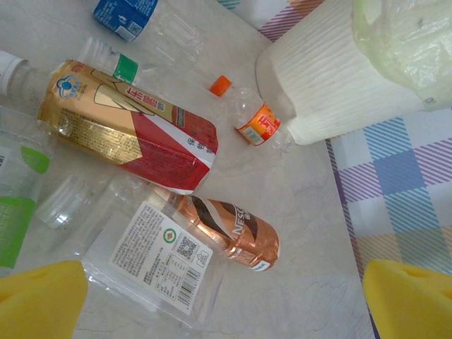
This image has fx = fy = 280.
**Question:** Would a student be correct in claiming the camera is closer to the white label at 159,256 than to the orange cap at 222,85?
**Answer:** yes

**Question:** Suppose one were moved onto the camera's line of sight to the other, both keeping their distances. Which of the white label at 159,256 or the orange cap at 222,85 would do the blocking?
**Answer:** the white label

